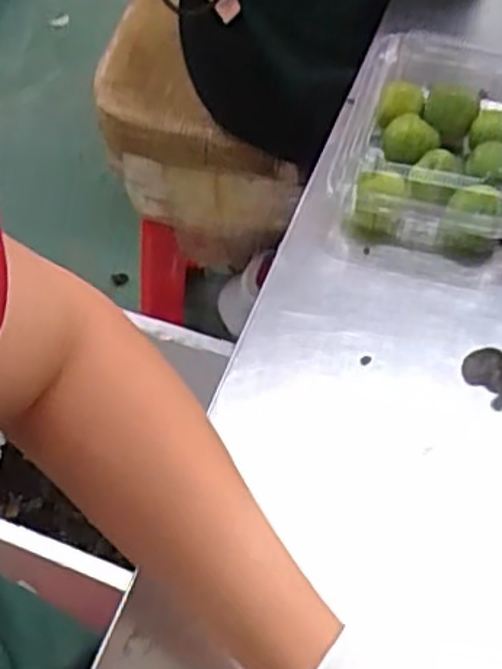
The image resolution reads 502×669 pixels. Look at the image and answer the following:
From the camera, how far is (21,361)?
1.209 ft

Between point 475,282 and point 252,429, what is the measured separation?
7.31 inches

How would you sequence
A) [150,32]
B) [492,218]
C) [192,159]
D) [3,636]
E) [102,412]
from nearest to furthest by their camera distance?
[102,412] < [3,636] < [492,218] < [192,159] < [150,32]

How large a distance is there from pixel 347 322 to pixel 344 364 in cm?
3.3

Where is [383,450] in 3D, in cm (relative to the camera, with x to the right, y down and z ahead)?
(7.9, 6.9, 50.1)

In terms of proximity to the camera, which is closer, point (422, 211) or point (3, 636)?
point (3, 636)

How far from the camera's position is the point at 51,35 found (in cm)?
274.6

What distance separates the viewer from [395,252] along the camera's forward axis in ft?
1.945

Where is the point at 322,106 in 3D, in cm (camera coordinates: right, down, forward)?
(7.5, -24.5, 96.7)

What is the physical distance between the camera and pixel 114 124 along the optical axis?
109.8 centimetres

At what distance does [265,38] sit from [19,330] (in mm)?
636

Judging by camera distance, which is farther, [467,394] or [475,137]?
[475,137]

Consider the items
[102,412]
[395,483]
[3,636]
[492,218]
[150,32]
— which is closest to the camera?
[102,412]

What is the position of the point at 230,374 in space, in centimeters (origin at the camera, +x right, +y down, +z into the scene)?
(-1.3, 2.6, 52.5)

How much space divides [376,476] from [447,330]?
0.362 feet

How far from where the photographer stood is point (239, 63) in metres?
0.958

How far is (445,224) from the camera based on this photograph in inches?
22.69

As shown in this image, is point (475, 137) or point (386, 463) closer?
point (386, 463)

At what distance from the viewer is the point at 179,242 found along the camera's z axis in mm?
1176

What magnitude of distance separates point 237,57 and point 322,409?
21.81 inches

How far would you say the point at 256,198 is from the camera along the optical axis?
3.631 feet

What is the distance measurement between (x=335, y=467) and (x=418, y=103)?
29.6cm

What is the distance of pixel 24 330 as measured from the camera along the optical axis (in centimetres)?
36.6
